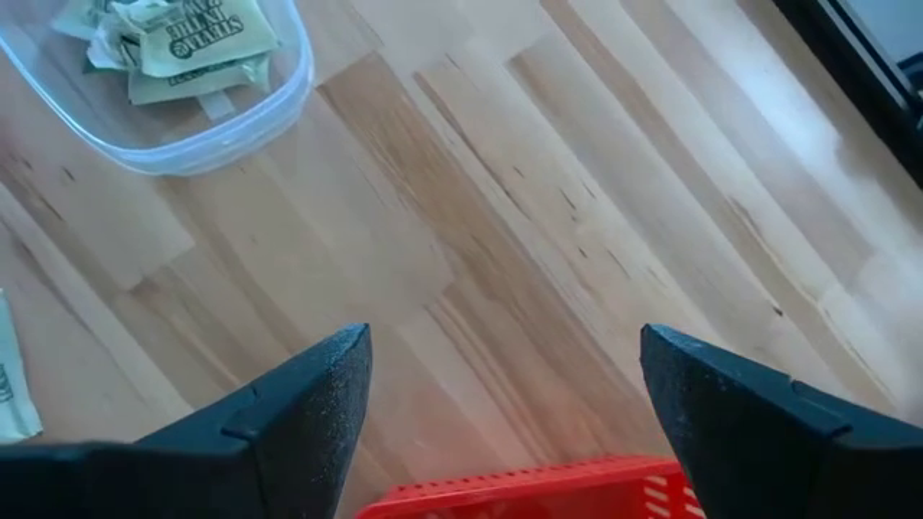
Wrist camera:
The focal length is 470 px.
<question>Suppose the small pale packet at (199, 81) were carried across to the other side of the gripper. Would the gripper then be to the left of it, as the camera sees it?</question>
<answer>Yes</answer>
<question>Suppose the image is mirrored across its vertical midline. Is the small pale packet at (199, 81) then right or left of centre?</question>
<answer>Right</answer>
